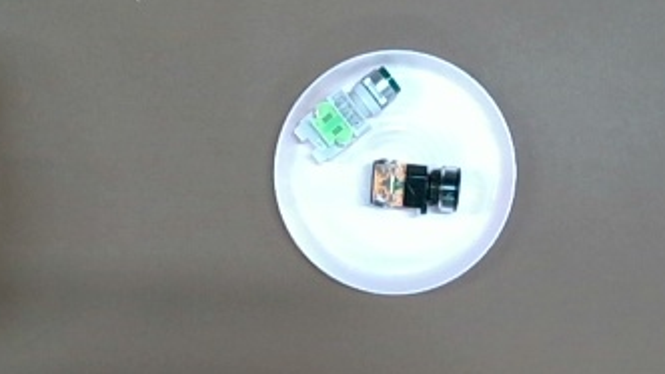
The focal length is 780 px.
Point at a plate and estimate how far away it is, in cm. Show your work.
Pixel: (443, 121)
Opposite edges: (395, 51), (395, 293)
Size in pixels = 293 - 51 = 242 px
Physical size ≈ 18.4 cm
Depth = focal length · physical size / size in pixels = 780 · 18.4 / 242 = 59.3 cm
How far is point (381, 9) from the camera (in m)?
0.588
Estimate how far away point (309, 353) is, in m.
0.632
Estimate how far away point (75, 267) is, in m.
0.626
